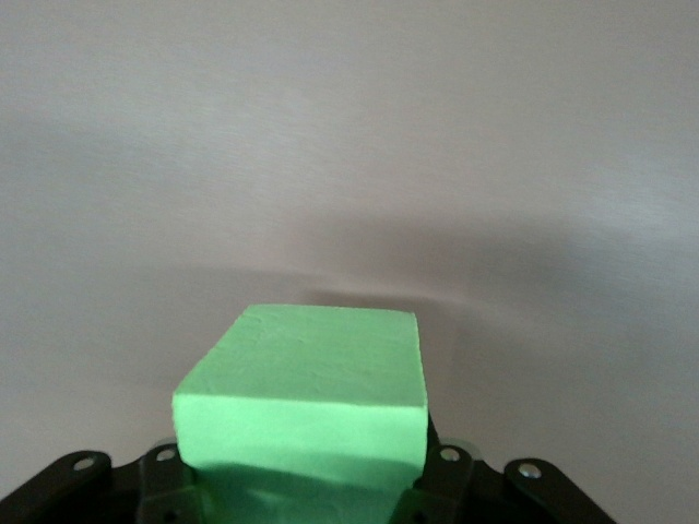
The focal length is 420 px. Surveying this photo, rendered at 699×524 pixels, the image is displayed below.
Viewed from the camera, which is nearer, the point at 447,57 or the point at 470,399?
the point at 447,57

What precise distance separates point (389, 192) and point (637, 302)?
0.132 metres

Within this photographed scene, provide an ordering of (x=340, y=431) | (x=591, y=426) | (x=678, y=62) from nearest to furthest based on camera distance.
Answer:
(x=340, y=431) < (x=678, y=62) < (x=591, y=426)

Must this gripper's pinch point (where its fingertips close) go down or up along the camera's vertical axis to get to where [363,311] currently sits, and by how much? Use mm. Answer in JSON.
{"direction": "up", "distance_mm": 47}

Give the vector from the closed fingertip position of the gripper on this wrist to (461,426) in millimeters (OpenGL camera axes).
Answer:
(67, -21, -55)

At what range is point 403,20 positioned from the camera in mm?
190

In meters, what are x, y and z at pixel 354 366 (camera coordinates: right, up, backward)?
(0.000, -0.026, -0.111)

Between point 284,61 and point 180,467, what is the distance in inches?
6.76

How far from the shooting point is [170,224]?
0.693ft

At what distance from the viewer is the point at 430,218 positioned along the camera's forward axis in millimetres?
204

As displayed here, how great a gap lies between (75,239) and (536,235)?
0.231m

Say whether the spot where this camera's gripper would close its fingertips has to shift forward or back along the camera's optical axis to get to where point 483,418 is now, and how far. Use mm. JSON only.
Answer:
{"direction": "forward", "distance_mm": 54}

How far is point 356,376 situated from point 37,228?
0.663 feet

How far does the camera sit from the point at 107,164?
0.208 metres

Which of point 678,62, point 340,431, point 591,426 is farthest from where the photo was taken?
point 591,426

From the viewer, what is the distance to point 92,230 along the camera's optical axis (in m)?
0.214

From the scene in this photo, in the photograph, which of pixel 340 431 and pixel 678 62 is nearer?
pixel 340 431

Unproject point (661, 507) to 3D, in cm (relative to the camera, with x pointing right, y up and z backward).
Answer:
(16.2, -12.6, -22.1)

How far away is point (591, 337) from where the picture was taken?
0.208 metres

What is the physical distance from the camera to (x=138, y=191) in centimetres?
21.0

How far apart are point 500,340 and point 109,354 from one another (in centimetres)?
20.5

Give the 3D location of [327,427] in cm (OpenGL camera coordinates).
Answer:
(-0.6, -3.7, -9.6)

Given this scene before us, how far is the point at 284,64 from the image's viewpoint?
0.196m

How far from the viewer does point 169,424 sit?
22.9 centimetres

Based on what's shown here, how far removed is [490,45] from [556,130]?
49 mm

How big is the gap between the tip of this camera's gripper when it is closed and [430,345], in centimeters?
7.4

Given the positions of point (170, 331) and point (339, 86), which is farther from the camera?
point (170, 331)
